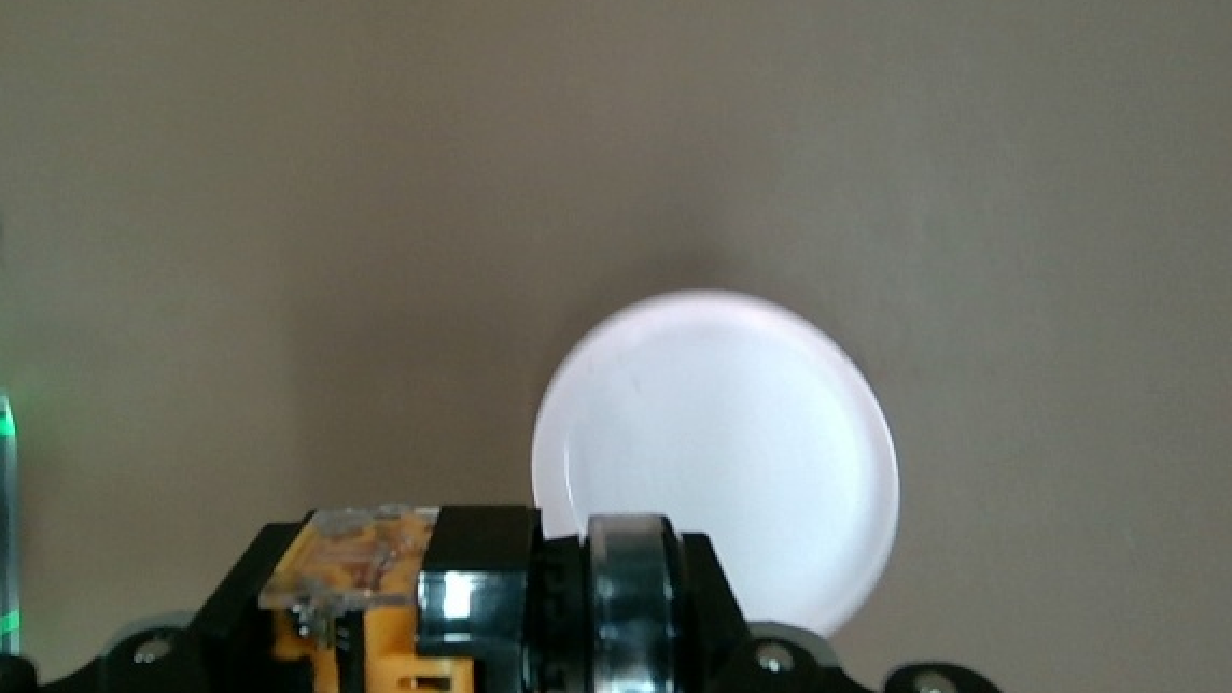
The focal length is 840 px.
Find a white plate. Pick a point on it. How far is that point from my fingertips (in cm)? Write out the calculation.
Where the fingertips would meet: at (493, 567), depth ~ 16.4 cm
White plate: at (707, 409), depth ~ 44.1 cm
Ahead = object depth - fingertip depth = 44.1 - 16.4 = 27.7 cm
Right of the fingertips ~ 9.5 cm
Down from the fingertips ~ 1.8 cm
Straight-line distance = sqrt(ahead**2 + right**2 + down**2) = sqrt(27.7**2 + 9.5**2 + 1.8**2) = 29.3 cm
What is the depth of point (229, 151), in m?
0.541
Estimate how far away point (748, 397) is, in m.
0.435
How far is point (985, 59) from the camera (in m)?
0.420
